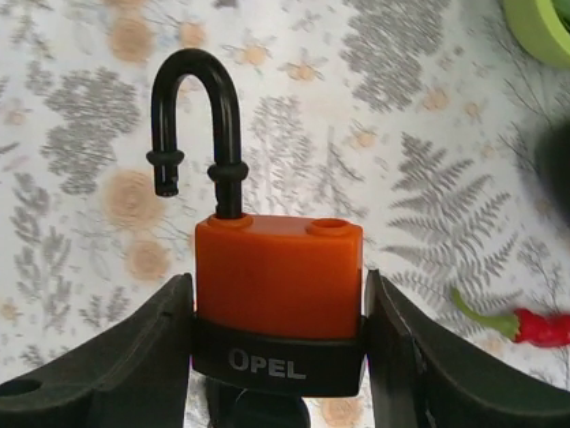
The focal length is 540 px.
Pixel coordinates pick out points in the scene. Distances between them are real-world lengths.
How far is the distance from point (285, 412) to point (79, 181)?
25.5cm

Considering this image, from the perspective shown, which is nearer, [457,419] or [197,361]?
[457,419]

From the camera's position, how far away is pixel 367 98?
37.1 cm

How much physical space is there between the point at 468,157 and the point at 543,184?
60 mm

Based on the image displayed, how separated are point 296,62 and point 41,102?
17.1 centimetres

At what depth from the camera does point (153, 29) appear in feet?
1.164

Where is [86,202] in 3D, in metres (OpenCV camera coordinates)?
(-0.132, -0.008, 0.357)

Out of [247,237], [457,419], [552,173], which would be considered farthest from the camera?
[552,173]

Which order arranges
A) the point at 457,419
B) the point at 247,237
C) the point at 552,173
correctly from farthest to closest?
1. the point at 552,173
2. the point at 247,237
3. the point at 457,419

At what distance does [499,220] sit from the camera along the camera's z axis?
15.13 inches

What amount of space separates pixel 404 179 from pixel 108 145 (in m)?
0.203

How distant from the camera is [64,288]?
0.359 m

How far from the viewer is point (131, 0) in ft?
1.157

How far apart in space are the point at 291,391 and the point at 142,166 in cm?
25.8

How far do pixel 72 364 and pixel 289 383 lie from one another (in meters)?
0.061

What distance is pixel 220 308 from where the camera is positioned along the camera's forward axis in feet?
0.439

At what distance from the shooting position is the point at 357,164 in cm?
37.3

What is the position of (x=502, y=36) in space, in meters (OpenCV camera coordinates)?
(0.154, -0.126, 0.377)

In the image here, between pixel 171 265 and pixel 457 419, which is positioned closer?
pixel 457 419

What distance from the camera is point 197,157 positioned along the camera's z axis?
0.362 meters

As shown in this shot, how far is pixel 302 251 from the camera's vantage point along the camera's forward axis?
4.97 inches

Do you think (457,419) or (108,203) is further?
(108,203)

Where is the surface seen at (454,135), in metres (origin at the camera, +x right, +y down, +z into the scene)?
(0.120, -0.055, 0.378)
